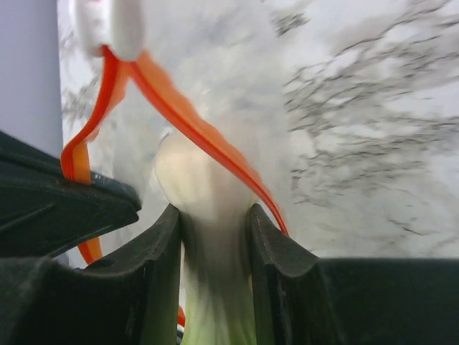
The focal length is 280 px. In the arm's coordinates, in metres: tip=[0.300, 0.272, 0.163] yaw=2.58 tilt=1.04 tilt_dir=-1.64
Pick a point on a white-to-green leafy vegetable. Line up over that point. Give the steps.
White-to-green leafy vegetable: pixel (214, 203)
Where the gripper would land: (323, 192)
Offset right in the image ≈ 0.012 m, after correcting for the viewing angle (in raw pixels, the point is left of the landing spot)
Offset up in the image ≈ 0.007 m, after correcting for the viewing angle (in raw pixels, the point is below the landing spot)
Image right, in the arm's axes = (cos(yaw), sin(yaw)) = (cos(2.58), sin(2.58)) = (-0.846, 0.533)
Image up, in the arm's axes = (-sin(yaw), cos(yaw)) = (-0.533, -0.846)
Move = offset right · image right + offset up · image up = 0.012 · (-0.846, 0.533) + 0.007 · (-0.533, -0.846) = (-0.014, 0.000) m
Goal = tip + move = (0.300, 0.272) + (-0.014, 0.000) = (0.286, 0.272) m
Length of the move = √((-0.014)² + 0.000²) = 0.014 m
Lined up before the move (within 0.02 m)? 0.014 < 0.02, so yes
